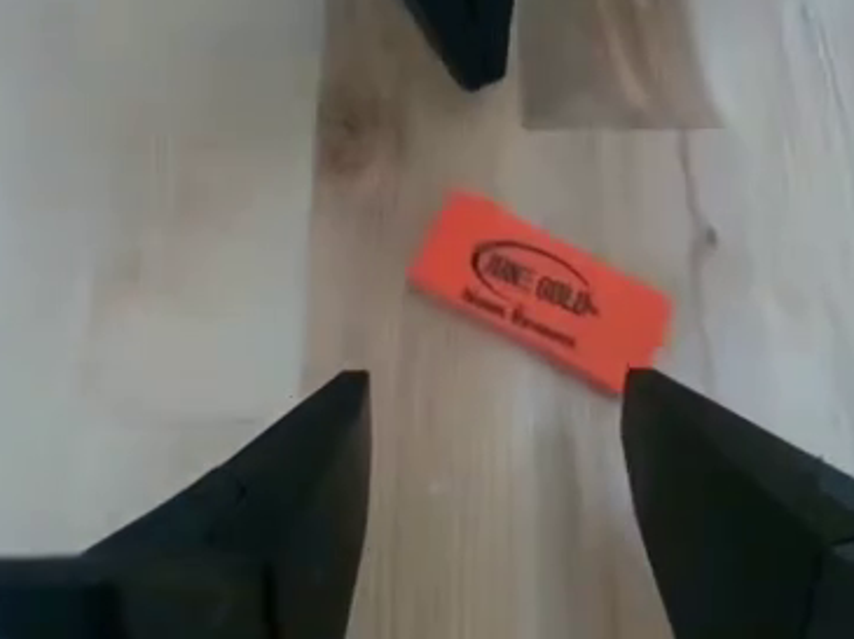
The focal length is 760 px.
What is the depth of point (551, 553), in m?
0.130
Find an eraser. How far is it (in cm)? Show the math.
Pixel: (543, 293)
Edge pixels: (427, 230), (657, 355)
Size in the image = √((657 − 427)² + (355 − 230)²) = 262 px
Physical size ≈ 4.8 cm
Distance from the camera = focal length × physical size ÷ size in the image = 760 × 4.8 ÷ 262 = 13.9 cm
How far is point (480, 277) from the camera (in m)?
0.142
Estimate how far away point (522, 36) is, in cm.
15.9
